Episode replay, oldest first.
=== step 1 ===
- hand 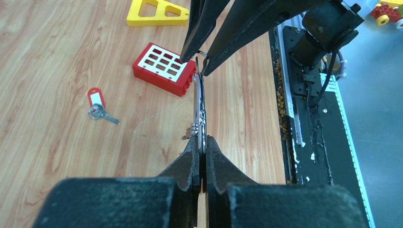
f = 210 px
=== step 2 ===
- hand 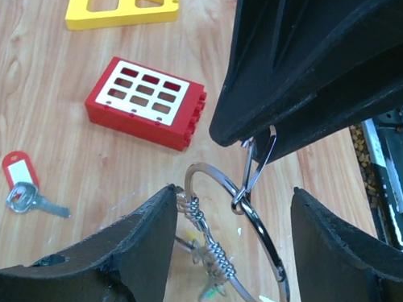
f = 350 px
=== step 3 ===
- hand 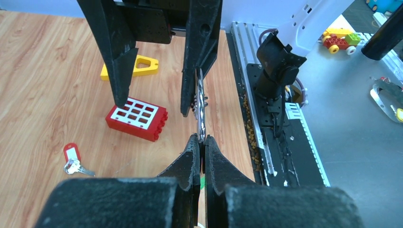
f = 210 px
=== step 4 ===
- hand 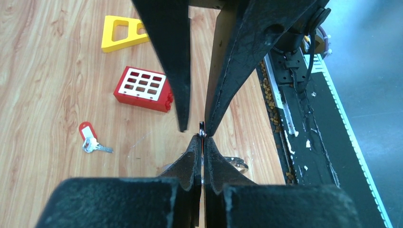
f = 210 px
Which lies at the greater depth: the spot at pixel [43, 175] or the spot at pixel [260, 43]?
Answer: I'd go with the spot at pixel [43, 175].
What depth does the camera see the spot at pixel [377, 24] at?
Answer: Roughly 499mm.
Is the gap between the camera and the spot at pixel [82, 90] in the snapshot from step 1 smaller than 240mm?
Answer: No
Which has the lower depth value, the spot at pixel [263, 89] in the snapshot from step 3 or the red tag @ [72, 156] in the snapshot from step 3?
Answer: The red tag @ [72, 156] in the snapshot from step 3 is closest.
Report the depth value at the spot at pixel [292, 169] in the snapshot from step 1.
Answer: 360mm.
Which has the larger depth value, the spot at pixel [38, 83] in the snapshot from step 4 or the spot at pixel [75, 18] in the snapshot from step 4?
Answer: The spot at pixel [75, 18] in the snapshot from step 4.
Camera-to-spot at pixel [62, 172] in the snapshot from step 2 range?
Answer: 328mm.
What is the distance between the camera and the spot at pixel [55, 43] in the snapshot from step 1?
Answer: I'd estimate 382mm.
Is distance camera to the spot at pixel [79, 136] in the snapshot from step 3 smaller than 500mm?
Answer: Yes
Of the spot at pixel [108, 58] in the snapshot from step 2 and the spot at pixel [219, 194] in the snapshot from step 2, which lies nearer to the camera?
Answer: The spot at pixel [219, 194] in the snapshot from step 2 is in front.
